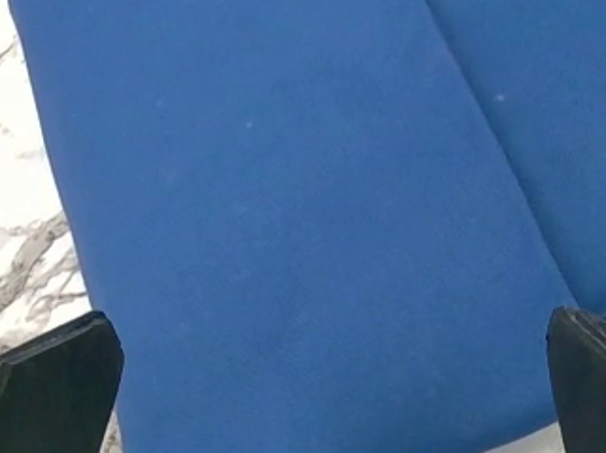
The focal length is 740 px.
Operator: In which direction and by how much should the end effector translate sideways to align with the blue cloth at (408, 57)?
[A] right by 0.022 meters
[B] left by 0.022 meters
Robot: [A] right by 0.022 meters
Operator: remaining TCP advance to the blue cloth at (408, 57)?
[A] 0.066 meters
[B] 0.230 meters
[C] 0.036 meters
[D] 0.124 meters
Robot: [D] 0.124 meters
